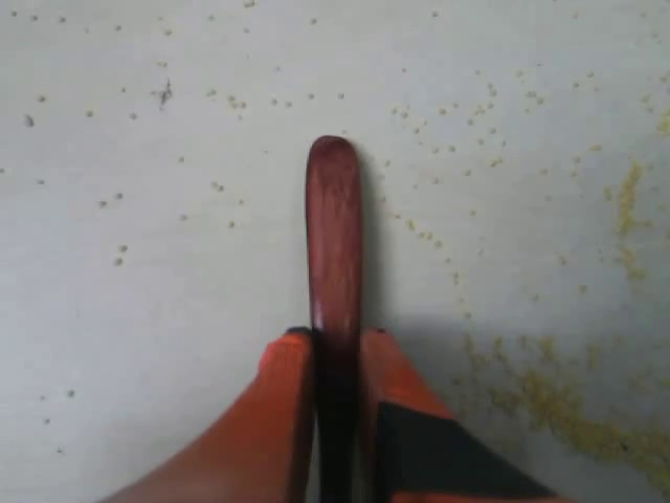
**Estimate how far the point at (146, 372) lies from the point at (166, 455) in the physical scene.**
Around 20 mm

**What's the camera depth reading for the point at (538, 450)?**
Around 128 mm

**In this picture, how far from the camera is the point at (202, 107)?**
Around 138 mm

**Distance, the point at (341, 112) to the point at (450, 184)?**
Around 35 mm

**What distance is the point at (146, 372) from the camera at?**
Around 127 mm

